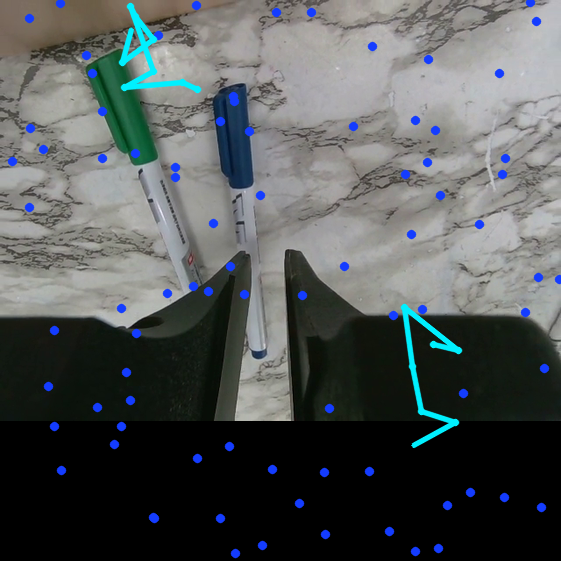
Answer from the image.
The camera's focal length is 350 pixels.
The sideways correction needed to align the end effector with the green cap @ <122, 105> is 5 centimeters left.
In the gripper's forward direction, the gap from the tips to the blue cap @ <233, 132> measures 3 centimeters.
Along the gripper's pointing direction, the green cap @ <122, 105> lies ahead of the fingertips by 3 centimeters.
